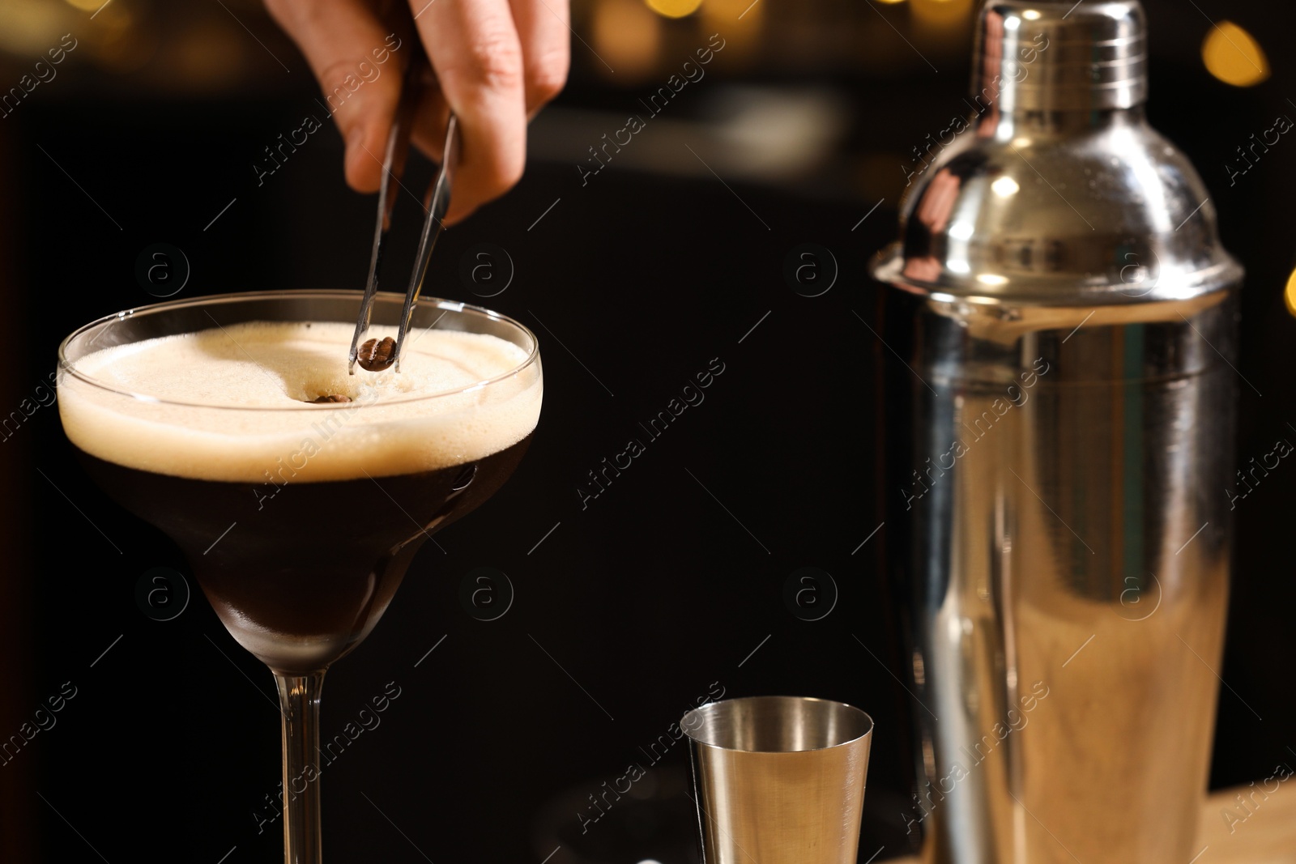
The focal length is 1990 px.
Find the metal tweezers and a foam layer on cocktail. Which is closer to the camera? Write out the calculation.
Metal tweezers: pixel (388, 202), depth ~ 44.2 cm
Foam layer on cocktail: pixel (276, 416), depth ~ 38.1 cm
Compare the depths: 38.1 < 44.2
Answer: foam layer on cocktail
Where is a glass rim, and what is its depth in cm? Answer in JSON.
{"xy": [280, 295], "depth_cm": 45.3}
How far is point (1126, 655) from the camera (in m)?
0.485
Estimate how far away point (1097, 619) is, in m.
0.478
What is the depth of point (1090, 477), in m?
0.466
